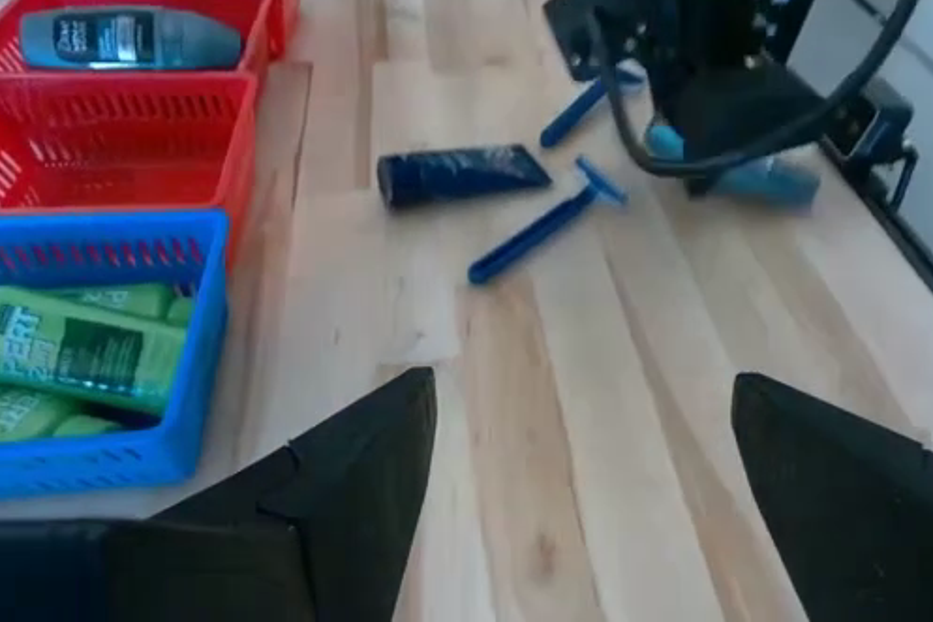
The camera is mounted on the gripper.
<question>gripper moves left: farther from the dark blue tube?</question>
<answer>no</answer>
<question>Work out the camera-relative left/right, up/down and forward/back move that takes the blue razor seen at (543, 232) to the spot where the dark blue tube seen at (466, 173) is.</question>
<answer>left: 4.5 cm, up: 3.6 cm, forward: 1.3 cm</answer>
